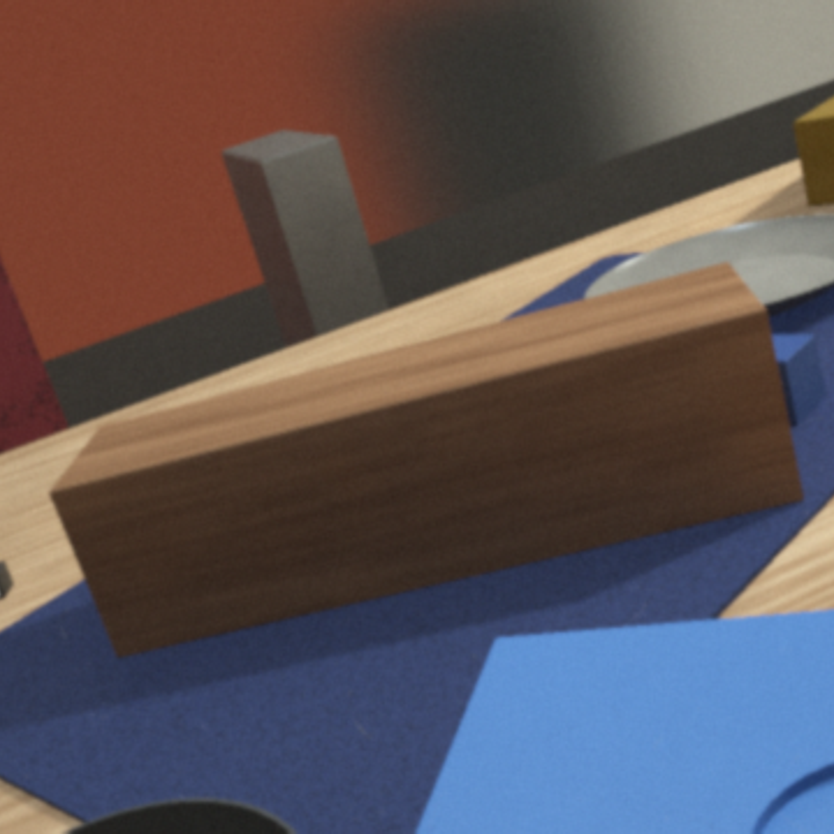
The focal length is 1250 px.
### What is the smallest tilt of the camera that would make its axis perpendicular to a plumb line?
19°.

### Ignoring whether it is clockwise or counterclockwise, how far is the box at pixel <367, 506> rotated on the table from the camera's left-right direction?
3°.

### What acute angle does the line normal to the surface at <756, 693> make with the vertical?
0°.

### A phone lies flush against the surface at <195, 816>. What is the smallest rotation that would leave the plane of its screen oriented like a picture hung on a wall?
5°.

